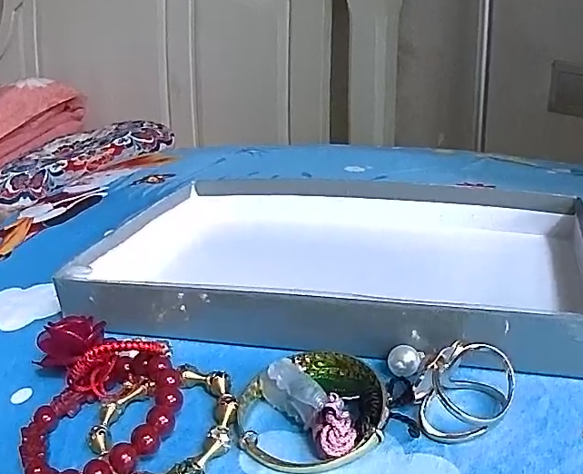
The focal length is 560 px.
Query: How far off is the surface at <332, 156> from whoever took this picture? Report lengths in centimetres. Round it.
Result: Looks like 60cm.
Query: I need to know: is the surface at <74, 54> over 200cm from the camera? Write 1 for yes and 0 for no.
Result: 0
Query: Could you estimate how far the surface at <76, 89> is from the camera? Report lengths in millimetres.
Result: 1372mm or so.
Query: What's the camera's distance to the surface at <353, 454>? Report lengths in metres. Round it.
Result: The depth is 0.18m.
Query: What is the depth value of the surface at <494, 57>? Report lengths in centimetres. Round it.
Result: 86cm, roughly.
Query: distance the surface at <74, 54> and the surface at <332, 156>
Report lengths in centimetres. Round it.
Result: That's roughly 106cm.
